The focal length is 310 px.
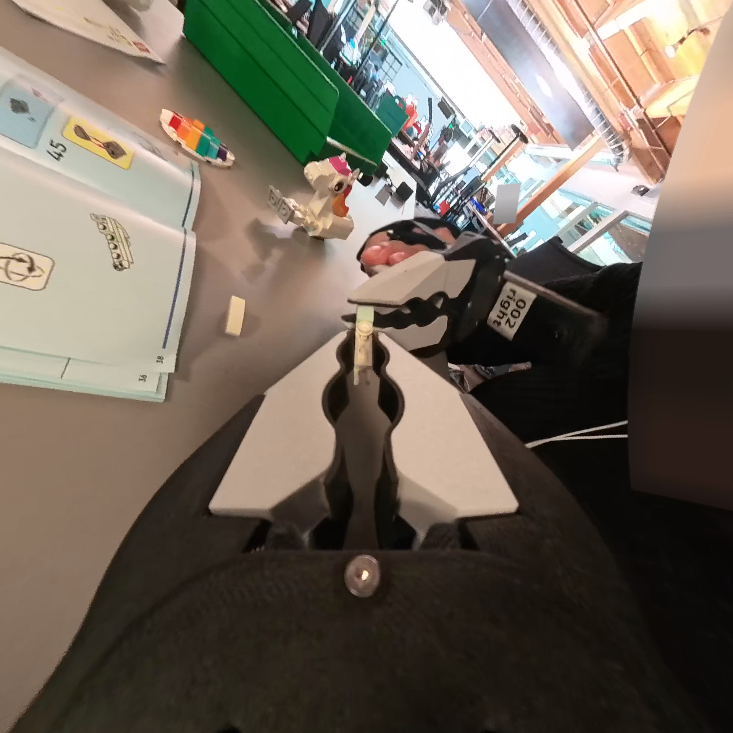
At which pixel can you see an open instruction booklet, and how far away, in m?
(91, 238), 0.139 m

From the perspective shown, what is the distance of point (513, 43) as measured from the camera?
167.24 inches

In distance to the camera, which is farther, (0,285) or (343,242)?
(343,242)

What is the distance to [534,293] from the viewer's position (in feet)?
0.762

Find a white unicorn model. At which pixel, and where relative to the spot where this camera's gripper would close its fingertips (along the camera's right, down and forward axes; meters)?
[329,202], offset (-0.037, -0.149, 0.156)

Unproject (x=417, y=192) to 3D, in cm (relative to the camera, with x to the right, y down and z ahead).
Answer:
(62.5, -211.5, 374.0)

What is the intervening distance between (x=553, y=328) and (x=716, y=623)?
6.75 inches

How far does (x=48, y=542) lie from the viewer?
0.093m

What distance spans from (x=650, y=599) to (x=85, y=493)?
267 mm

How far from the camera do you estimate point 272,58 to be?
0.412 metres

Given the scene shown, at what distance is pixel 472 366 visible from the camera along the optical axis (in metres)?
2.714

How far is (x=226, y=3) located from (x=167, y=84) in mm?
203

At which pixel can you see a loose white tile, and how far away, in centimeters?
(234, 317), 18.6 centimeters

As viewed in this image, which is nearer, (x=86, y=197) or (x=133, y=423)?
(x=133, y=423)

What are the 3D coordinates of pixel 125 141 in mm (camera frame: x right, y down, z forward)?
(-153, -143, 196)

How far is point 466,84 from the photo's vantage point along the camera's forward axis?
16.115 ft

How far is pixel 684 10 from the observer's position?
310.8cm

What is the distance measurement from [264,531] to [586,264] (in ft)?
3.365

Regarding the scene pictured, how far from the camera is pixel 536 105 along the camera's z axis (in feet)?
15.489

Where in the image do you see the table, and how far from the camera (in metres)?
(99,456), 0.112 metres

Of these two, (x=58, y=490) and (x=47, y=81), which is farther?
(x=47, y=81)
